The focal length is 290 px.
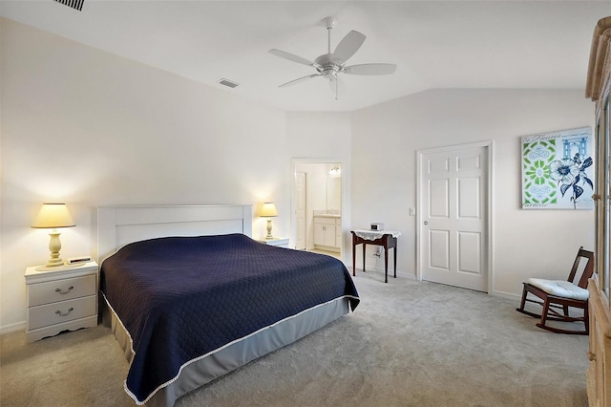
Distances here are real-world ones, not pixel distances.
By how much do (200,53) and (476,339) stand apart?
3.93m

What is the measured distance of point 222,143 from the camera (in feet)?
14.1

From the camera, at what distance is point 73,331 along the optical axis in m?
2.65

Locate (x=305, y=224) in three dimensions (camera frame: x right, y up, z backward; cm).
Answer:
(1, -51, -723)

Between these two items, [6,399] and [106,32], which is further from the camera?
[106,32]

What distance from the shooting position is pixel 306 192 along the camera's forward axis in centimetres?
729

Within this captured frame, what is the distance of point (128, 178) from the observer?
3.39 metres

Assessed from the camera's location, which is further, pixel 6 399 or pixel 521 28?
pixel 521 28

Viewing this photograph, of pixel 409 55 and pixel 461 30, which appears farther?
pixel 409 55

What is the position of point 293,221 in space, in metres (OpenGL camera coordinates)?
(-0.21, -0.32, -5.21)

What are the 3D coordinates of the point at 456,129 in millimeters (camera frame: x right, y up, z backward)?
(2107, 1030, -4035)

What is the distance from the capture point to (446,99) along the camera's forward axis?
4.12 meters

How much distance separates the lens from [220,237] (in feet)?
12.4

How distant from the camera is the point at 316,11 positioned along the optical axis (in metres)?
2.45

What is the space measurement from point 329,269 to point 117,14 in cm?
298

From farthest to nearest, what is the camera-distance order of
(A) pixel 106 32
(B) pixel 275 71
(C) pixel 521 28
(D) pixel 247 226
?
(D) pixel 247 226 → (B) pixel 275 71 → (A) pixel 106 32 → (C) pixel 521 28

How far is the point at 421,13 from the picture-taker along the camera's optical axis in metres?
2.34

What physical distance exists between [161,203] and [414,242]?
3656 mm

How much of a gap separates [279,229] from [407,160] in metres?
2.41

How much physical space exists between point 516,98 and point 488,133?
1.54 ft

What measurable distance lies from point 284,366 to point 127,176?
108 inches

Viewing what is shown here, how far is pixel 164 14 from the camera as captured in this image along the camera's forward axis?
8.25 feet

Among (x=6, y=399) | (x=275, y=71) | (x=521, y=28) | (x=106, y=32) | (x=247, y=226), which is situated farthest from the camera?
(x=247, y=226)
